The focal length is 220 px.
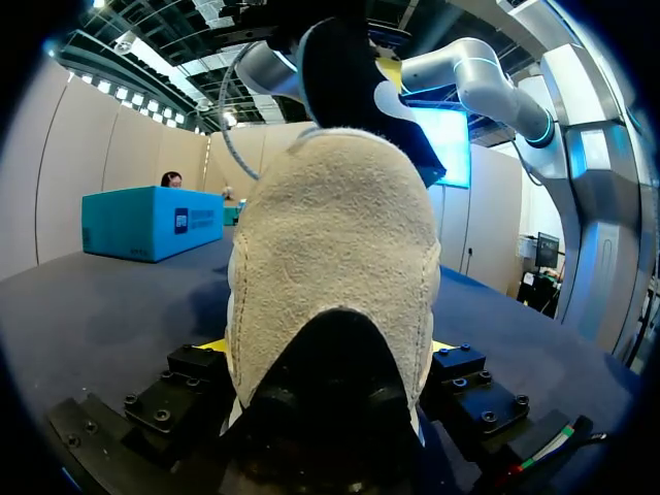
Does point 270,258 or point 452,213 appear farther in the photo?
point 452,213

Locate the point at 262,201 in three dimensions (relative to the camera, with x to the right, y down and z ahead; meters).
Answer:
(-0.020, -0.016, 0.065)

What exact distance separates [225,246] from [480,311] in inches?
22.03

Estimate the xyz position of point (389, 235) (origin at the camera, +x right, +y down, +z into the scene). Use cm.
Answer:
(1.8, -0.5, 6.3)

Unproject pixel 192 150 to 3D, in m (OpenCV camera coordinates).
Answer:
(-1.685, -1.275, 2.108)

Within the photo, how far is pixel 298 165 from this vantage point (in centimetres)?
6.2

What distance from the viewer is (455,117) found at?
1251 mm

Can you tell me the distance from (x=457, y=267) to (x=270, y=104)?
495.2 centimetres

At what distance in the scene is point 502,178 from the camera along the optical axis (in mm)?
1880

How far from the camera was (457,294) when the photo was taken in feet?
0.986

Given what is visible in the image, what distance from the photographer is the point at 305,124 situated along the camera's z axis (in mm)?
2108

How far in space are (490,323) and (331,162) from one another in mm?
262

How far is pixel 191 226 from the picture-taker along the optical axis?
441 millimetres

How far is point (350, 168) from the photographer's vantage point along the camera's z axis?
0.200 ft

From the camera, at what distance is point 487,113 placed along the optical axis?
0.976 feet

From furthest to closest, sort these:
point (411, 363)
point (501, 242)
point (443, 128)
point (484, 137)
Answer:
point (484, 137), point (501, 242), point (443, 128), point (411, 363)

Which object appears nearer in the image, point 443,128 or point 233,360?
point 233,360

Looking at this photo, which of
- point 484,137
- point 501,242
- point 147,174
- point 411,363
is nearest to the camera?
point 411,363

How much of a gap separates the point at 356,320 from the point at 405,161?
52 mm

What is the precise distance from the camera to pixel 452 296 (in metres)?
0.291

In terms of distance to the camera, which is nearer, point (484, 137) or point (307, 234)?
point (307, 234)
